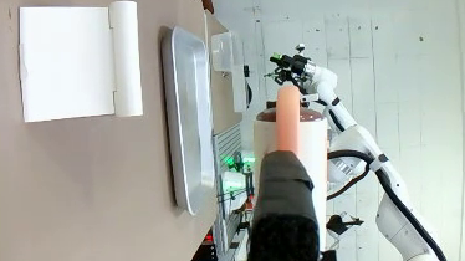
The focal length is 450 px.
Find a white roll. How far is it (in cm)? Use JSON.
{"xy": [123, 25], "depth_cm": 39.4}
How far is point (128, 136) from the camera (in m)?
0.612
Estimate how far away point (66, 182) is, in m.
0.433
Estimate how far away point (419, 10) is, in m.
3.664
